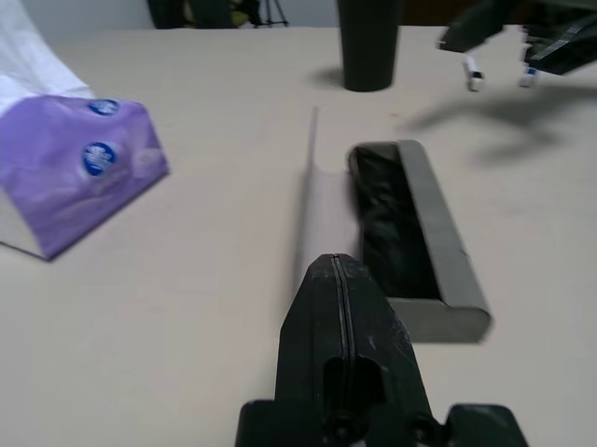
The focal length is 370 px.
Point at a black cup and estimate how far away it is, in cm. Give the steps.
Location: (369, 22)
Endpoints: (342, 46), (395, 46)
Size in pixels = 395 - 342 = 53 px
True size ~ 5.8 cm
Distance from the camera = focal length * true size / size in pixels = 370 * 5.8 / 53 = 40.5 cm
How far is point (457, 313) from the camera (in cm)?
15.3
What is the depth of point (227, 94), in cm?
46.5
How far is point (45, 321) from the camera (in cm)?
19.7
